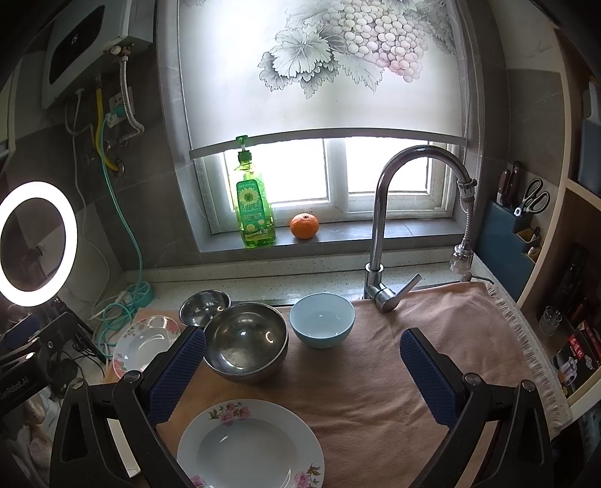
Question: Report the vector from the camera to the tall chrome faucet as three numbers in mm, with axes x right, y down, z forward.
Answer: (162, 76, 417)

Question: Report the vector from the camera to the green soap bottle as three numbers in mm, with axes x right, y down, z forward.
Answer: (-126, -170, 506)

